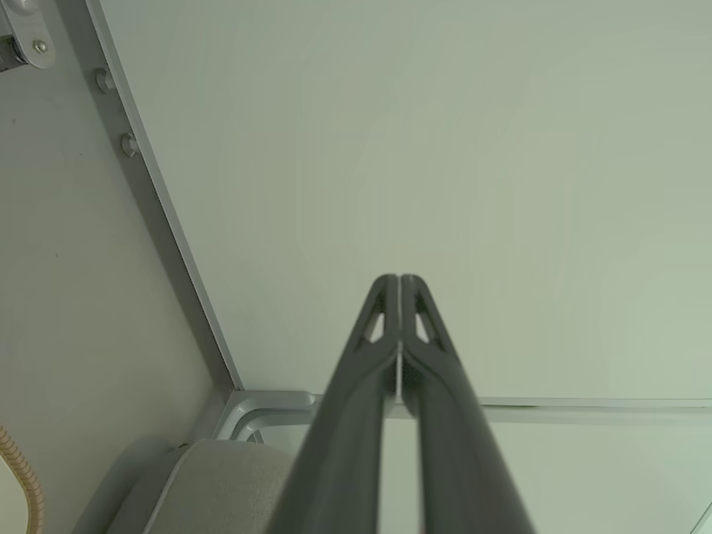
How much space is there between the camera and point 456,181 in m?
0.604

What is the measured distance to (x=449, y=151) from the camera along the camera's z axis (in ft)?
1.909

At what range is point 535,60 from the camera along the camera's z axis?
1.624ft

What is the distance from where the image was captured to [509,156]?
0.567 metres

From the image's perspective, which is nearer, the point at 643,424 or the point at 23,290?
the point at 23,290

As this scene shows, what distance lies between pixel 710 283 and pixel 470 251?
0.369m

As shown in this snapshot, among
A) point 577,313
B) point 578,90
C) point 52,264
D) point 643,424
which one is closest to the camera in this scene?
point 578,90

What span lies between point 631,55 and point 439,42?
229mm

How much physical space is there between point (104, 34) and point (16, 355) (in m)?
0.430

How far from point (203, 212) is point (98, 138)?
7.21 inches

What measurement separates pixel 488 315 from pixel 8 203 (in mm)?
700

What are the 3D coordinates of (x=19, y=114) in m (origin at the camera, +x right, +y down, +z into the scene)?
(-0.414, -0.188, 0.528)

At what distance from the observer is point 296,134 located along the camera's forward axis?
0.607 m

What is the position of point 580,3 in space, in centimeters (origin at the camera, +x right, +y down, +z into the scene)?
(25.6, -30.1, 45.1)

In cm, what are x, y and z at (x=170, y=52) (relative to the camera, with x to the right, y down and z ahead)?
(-24.7, -28.8, 57.2)

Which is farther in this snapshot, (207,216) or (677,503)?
(677,503)

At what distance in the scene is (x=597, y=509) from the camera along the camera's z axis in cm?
97.3

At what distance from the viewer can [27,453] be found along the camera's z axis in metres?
0.529

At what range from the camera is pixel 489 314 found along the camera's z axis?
0.723 m

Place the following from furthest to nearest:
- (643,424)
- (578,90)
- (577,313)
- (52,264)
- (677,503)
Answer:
(677,503)
(643,424)
(577,313)
(52,264)
(578,90)

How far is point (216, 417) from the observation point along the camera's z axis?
955mm

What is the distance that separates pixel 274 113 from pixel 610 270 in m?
0.557
